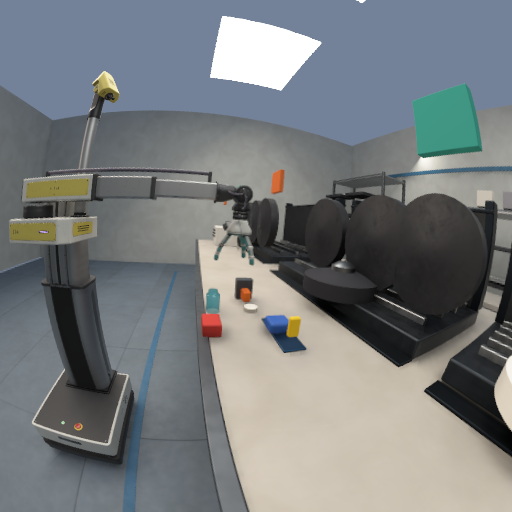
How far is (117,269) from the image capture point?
420.5 cm

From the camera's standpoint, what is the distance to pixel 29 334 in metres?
1.337

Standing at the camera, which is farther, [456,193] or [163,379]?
[456,193]

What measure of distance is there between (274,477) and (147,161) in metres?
5.898

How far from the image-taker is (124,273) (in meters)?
3.996

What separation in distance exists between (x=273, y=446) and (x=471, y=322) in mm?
1117

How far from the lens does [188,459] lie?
788 mm

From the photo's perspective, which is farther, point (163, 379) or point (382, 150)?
point (382, 150)

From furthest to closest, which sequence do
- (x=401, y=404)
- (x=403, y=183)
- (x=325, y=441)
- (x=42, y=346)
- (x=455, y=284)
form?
(x=403, y=183), (x=42, y=346), (x=455, y=284), (x=401, y=404), (x=325, y=441)

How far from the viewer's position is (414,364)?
0.516 meters

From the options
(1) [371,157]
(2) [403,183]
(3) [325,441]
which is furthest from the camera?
(1) [371,157]

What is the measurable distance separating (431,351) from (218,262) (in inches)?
63.71

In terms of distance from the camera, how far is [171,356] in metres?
1.741

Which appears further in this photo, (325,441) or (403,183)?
(403,183)

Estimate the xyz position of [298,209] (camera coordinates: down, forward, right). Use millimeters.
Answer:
(-625, 2892, 571)

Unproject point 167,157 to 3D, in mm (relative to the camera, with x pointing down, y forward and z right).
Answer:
(-2447, 4822, -2199)

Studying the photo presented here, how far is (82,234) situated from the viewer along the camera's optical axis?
0.664m

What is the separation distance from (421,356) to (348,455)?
1.632ft

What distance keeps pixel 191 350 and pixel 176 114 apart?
5.495 m

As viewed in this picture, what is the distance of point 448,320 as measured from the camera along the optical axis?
643 mm

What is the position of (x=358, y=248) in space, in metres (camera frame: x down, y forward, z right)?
(-0.037, 1.009, 0.504)

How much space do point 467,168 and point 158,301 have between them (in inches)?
229.60

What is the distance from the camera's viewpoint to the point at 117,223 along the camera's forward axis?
15.659 feet
